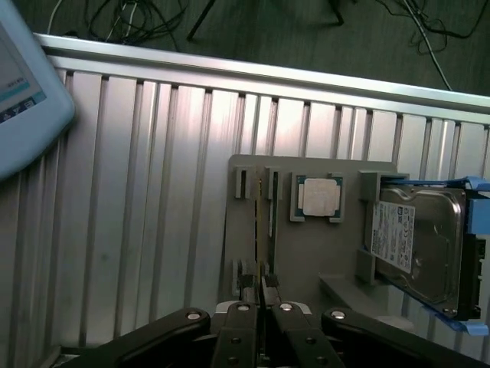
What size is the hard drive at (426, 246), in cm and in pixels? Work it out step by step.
Physical span ≈ 9.7 cm
Opposite edges: (422, 302), (431, 187)
Span in the image = √((431 - 422)² + (302 - 187)²) = 115 px
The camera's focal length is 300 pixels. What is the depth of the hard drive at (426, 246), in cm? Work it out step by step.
Depth = focal length · physical span / span in the image = 300 · 9.7 / 115 = 25.3 cm
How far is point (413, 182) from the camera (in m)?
0.28
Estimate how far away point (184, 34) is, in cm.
113.7
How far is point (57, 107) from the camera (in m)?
0.31
